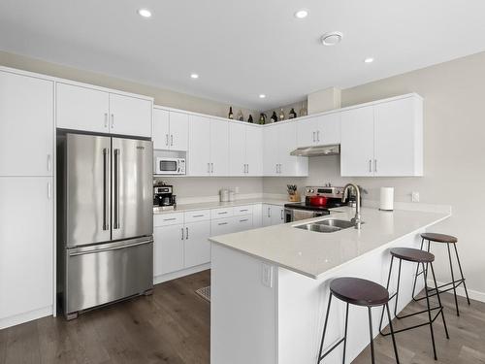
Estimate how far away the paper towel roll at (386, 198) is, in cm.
335.2
